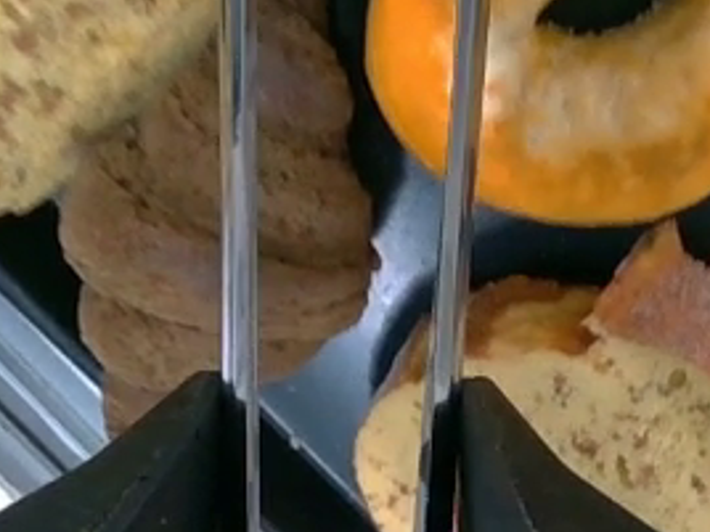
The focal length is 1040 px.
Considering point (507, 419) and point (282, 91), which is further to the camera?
point (282, 91)

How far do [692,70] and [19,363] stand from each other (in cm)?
21.7

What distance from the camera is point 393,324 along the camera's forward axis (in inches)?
11.01

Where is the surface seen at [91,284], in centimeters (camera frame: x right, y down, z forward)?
(-5.8, 0.4, 22.9)

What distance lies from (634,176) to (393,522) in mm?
123

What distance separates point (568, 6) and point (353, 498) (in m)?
0.16

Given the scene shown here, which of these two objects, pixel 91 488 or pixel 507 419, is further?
pixel 507 419

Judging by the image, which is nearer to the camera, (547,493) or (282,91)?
(547,493)

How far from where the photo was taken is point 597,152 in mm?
211

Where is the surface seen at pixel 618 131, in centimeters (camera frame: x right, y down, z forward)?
(5.3, -2.7, 20.9)

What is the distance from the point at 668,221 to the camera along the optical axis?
0.25 metres

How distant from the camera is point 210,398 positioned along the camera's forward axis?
13.3 cm

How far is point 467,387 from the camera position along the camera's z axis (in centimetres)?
13.7

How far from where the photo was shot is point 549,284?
0.826 feet

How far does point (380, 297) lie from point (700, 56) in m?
0.11

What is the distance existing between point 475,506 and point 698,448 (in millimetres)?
138

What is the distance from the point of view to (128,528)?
9.1 cm

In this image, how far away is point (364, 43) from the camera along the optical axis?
24.0 cm

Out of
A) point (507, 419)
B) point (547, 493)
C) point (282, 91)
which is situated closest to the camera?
point (547, 493)

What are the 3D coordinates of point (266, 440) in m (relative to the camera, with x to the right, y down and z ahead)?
(-0.025, 0.050, 0.299)

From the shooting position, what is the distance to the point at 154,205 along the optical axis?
0.22 metres

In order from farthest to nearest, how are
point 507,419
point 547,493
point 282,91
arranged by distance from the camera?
1. point 282,91
2. point 507,419
3. point 547,493
